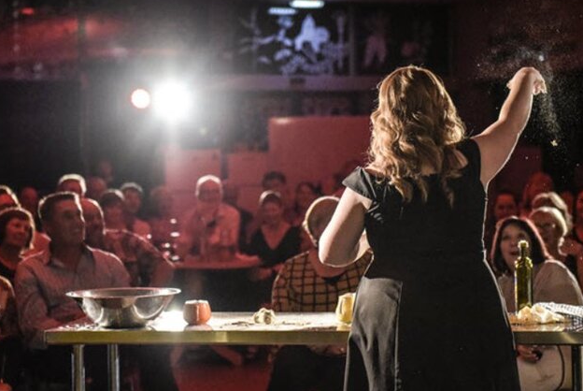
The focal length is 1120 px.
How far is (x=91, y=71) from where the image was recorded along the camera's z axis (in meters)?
11.9

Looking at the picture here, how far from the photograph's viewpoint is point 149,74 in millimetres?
12150

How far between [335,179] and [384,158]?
25.3 feet

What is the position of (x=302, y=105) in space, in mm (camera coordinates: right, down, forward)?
(118, -995, 12372)

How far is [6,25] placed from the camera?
11235mm

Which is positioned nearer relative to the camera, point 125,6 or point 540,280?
point 540,280

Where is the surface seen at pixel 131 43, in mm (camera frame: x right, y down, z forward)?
(-1709, -1619, 11935)

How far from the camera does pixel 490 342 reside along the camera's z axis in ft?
11.6

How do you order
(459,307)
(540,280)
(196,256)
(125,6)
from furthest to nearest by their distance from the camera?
(125,6) → (196,256) → (540,280) → (459,307)

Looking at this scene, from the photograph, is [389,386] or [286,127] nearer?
[389,386]

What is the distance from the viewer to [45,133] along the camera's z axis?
11759mm

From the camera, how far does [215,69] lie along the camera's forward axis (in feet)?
40.1

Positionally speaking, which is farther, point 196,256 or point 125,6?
point 125,6

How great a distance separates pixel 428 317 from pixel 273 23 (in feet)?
29.4

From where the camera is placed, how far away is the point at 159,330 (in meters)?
3.87

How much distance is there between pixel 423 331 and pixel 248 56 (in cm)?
901

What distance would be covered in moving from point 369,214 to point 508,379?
0.68 m

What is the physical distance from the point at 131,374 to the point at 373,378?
10.8 feet

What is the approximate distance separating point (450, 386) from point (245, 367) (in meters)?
5.26

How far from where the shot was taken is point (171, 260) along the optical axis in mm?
9079

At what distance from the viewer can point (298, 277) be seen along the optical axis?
546 centimetres

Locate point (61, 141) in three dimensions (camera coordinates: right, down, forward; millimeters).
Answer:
(-2432, -567, 11815)

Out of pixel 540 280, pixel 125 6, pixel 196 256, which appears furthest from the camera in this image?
pixel 125 6
